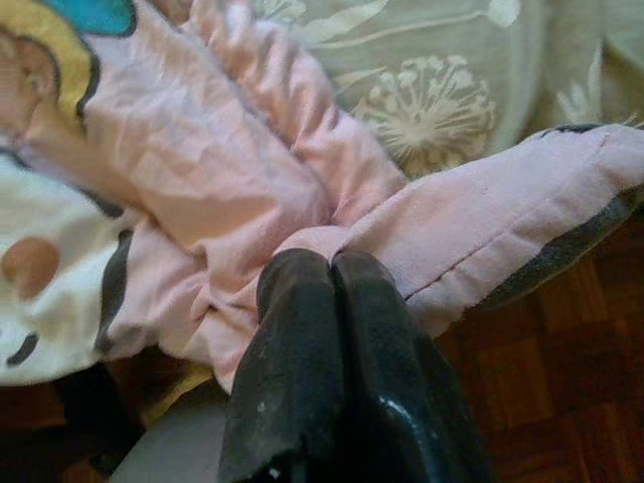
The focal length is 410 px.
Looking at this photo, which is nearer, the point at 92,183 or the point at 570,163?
the point at 570,163

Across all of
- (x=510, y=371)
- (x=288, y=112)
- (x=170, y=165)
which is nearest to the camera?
(x=170, y=165)

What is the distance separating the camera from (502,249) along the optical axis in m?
0.10

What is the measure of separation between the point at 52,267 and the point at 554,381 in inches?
37.94

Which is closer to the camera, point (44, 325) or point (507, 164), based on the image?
point (507, 164)

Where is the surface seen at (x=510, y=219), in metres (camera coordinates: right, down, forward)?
(0.046, -0.004, 0.095)

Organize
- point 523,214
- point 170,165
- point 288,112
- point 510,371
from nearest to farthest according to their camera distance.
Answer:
1. point 523,214
2. point 170,165
3. point 288,112
4. point 510,371

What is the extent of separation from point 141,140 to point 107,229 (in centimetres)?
5.1

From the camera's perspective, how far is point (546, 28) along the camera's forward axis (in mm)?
239

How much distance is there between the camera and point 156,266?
194 millimetres

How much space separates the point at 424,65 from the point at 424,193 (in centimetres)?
16.9

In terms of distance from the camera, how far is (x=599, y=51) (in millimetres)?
242

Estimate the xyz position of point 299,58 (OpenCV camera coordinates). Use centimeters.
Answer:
(-1.1, -10.4, 23.5)

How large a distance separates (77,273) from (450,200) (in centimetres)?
18.2

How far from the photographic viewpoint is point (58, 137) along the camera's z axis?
20.2 cm

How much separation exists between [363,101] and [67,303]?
0.639 ft

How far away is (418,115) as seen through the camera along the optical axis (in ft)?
0.81

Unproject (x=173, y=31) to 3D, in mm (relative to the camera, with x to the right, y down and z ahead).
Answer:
(-74, -105, 206)

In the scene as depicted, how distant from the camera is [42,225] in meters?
0.20

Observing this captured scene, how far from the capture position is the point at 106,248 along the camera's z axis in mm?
203

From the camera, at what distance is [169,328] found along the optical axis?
0.19 metres

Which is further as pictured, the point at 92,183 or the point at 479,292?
the point at 92,183

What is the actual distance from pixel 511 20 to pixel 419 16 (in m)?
0.06
